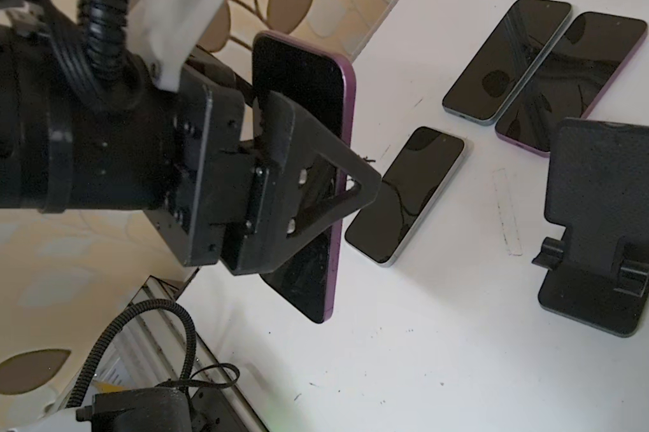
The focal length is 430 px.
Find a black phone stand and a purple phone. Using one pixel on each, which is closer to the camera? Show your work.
Black phone stand: pixel (613, 202), depth ≈ 26.3 cm
Purple phone: pixel (312, 74), depth ≈ 18.2 cm
Compare the depths: 18.2 < 26.3
Closer: purple phone
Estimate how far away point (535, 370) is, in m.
0.33
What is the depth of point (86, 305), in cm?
57.0
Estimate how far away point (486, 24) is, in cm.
49.1
